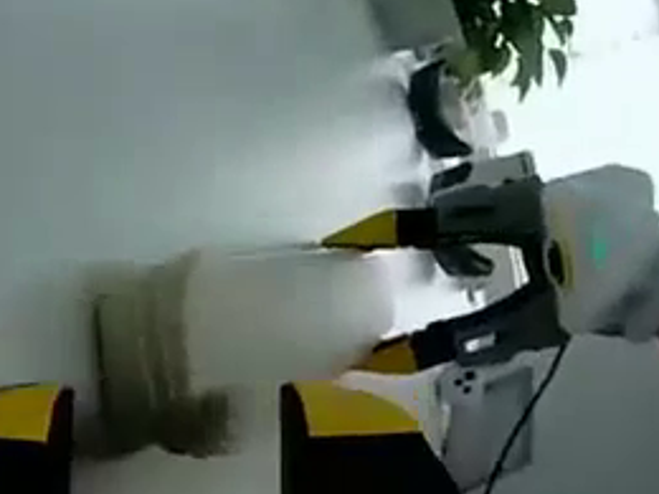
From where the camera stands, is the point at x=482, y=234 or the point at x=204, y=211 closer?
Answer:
the point at x=204, y=211
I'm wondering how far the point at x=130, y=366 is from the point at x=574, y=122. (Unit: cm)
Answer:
~262.1 centimetres
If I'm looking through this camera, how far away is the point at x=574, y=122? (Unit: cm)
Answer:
~236.2 centimetres
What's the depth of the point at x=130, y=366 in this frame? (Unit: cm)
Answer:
~13.5 centimetres
